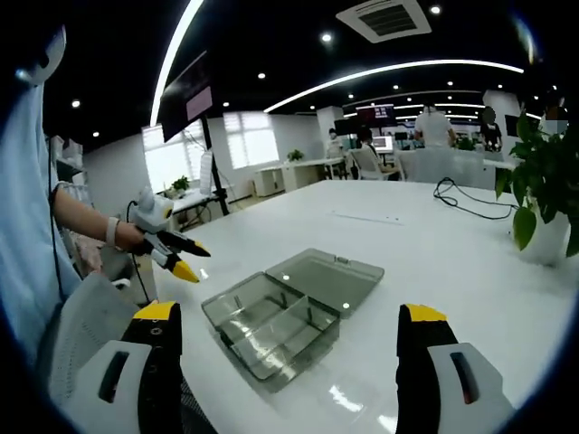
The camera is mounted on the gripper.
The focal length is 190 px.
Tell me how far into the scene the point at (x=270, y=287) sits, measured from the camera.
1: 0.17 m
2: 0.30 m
2: 0.30 m

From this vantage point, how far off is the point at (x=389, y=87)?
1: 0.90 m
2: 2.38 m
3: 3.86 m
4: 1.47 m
3: 3.86 m

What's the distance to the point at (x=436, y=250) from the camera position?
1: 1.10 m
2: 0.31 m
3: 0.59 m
2: 0.31 m

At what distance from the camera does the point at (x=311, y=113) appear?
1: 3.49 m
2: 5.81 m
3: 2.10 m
2: 5.81 m

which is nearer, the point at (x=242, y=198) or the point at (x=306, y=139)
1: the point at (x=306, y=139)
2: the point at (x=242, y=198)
2: the point at (x=242, y=198)

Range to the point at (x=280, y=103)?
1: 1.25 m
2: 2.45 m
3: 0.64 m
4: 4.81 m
4: 4.81 m

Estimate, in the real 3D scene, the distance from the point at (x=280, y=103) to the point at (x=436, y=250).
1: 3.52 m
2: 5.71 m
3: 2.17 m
2: 5.71 m

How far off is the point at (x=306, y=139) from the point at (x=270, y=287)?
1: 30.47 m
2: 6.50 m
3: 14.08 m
2: 6.50 m

